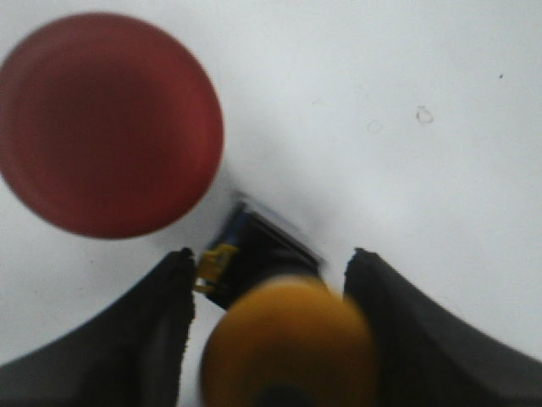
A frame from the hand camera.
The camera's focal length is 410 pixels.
Question: What depth would a depth sensor at the camera report for the spot at x=196, y=175? No need to be exact.
Answer: 78 mm

Question: Is the distance from the camera to the spot at x=117, y=215 greater than the distance to the spot at x=466, y=56?
Answer: nope

Question: i need the depth for the spot at x=19, y=41
No need to be exact.
Answer: 129 mm

Question: Is the spot at x=228, y=356 at less than 200 mm from the camera?
Answer: yep

Question: How far off is the spot at x=190, y=240 from whoever took this picture? No need to be exact.
Answer: 159 mm

Question: Could you estimate how far the spot at x=504, y=58 is from the camera? No need to be exact.
Answer: 182 mm

